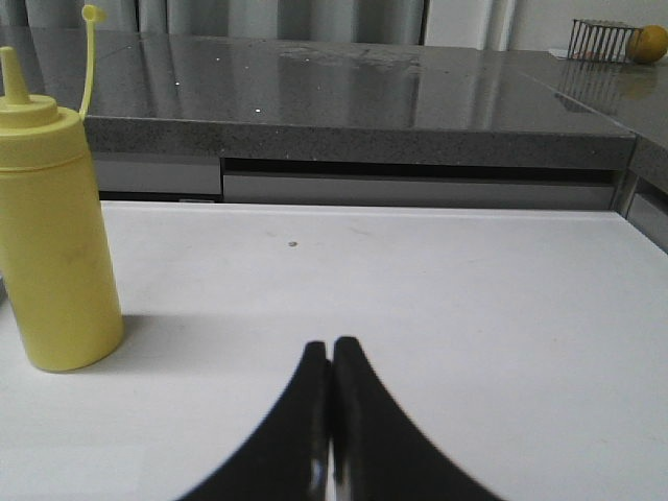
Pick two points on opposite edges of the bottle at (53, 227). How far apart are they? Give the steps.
Actual size ≈ 17.3 cm
Opposite edges: (40, 95), (68, 368)
Apparent size = √((68 − 40)² + (368 − 95)²) = 274 px
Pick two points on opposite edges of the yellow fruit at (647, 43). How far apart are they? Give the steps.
Actual size ≈ 6.6 cm
Opposite edges: (647, 26), (647, 63)
Apparent size = 63 − 26 = 37 px
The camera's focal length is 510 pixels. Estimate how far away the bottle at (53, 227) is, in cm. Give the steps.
Depth = focal length × actual size / apparent size = 510 × 17.3 / 274 = 32.2 cm
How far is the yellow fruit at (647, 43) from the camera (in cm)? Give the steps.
Depth = focal length × actual size / apparent size = 510 × 6.6 / 37 = 91.0 cm
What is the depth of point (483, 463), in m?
0.296
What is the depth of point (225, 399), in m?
0.330
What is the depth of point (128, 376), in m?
0.344
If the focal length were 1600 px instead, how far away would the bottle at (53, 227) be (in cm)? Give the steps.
Depth = focal length × actual size / apparent size = 1600 × 17.3 / 274 = 101.0 cm
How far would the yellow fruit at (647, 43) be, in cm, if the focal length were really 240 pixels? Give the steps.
Depth = focal length × actual size / apparent size = 240 × 6.6 / 37 = 42.8 cm
